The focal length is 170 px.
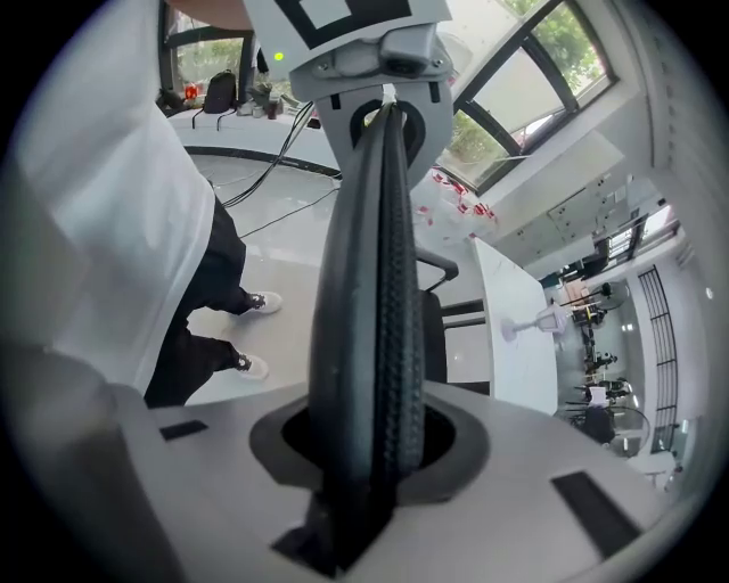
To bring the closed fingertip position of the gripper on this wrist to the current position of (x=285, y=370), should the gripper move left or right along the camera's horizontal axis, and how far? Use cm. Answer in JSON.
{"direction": "left", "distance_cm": 45.6}

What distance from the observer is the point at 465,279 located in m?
1.653

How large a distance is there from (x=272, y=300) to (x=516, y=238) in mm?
2156

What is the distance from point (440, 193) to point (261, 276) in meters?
1.467

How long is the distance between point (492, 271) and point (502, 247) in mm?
1486

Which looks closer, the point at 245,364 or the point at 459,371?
the point at 245,364

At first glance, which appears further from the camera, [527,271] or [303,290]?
[527,271]

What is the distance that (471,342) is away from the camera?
4.534 ft

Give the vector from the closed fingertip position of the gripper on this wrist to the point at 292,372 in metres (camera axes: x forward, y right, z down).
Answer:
(0.725, -0.422, 0.405)

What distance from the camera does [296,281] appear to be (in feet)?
3.270

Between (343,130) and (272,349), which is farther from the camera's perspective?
(272,349)

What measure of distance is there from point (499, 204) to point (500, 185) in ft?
0.861

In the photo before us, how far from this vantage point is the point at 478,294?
168.0cm

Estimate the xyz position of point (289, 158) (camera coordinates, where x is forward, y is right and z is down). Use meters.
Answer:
(1.173, -0.689, -1.109)

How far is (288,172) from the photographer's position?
1221mm

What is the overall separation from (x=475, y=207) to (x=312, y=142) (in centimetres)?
145.5

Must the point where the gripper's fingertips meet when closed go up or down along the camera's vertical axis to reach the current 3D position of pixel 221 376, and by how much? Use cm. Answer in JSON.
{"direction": "down", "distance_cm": 40.8}

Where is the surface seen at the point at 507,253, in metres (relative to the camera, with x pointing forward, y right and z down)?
(1.621, 1.546, -0.404)

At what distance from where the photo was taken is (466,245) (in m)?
1.841

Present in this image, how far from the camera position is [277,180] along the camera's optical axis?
1157mm

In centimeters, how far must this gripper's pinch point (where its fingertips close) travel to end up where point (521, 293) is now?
79.0

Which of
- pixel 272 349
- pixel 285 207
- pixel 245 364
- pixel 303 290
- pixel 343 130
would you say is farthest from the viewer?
pixel 285 207

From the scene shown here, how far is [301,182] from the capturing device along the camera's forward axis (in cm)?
123.7

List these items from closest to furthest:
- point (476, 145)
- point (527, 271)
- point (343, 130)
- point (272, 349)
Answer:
1. point (343, 130)
2. point (272, 349)
3. point (476, 145)
4. point (527, 271)

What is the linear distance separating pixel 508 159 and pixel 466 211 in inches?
42.99

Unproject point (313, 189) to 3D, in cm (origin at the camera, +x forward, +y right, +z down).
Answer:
(126.5, -47.2, -82.4)

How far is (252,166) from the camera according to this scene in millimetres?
1098
